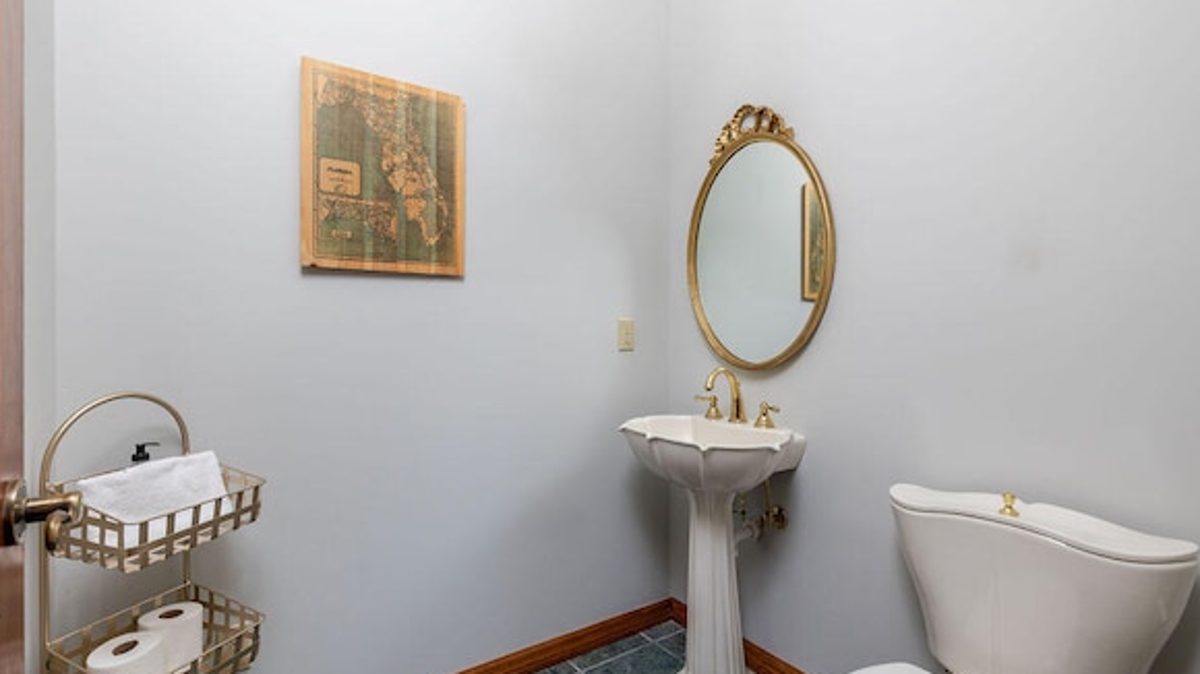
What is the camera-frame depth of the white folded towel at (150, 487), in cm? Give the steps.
Edge pixels: (82, 504), (221, 467)
True size across the view ≈ 28.6 cm
Size in pixels = √((221 − 82)² + (504 − 467)²) = 144 px
Focal length ≈ 590 px
Distance from the camera = focal length × true size / size in pixels = 590 × 28.6 / 144 = 117.2 cm
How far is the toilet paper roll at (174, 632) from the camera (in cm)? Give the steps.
Edge pixels: (172, 603), (172, 672)
True size across the view ≈ 14.1 cm
Size in pixels = 672 − 603 = 69 px
Distance from the camera = focal length × true size / size in pixels = 590 × 14.1 / 69 = 120.6 cm
